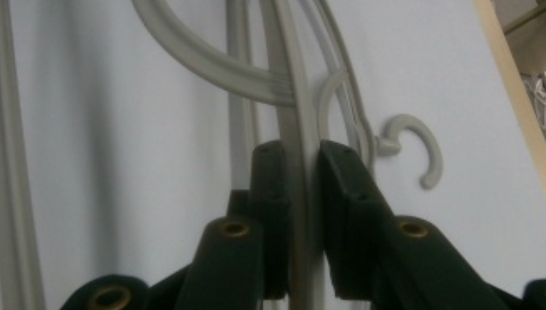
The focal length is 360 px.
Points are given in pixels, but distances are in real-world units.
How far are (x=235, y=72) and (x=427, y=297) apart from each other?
0.066 meters

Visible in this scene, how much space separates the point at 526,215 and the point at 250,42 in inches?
12.17

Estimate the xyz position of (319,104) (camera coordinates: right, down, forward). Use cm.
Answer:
(3.3, -3.6, 25.8)

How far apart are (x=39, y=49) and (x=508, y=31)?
74.72 inches

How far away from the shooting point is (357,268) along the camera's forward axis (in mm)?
79

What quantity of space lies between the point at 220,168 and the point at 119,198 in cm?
5.9

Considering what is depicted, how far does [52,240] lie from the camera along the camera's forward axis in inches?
6.53

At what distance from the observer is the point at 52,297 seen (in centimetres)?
15.9

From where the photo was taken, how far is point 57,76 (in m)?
0.190

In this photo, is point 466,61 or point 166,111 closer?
point 166,111

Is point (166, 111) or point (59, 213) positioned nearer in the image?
point (59, 213)

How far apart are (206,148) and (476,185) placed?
252mm

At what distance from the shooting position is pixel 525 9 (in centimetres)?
173.0

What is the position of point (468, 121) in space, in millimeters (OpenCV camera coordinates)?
(191, -33, 357)

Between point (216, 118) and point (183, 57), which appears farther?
point (216, 118)

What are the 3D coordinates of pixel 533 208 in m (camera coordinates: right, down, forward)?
(0.256, 0.053, 0.360)

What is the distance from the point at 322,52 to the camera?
291 mm

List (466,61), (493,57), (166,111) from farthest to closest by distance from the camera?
1. (493,57)
2. (466,61)
3. (166,111)

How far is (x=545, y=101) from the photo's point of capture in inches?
77.32

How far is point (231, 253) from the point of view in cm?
6.3

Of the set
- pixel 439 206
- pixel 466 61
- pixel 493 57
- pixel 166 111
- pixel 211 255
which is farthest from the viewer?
pixel 493 57

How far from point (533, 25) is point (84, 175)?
1.919m

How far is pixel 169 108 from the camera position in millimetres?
214
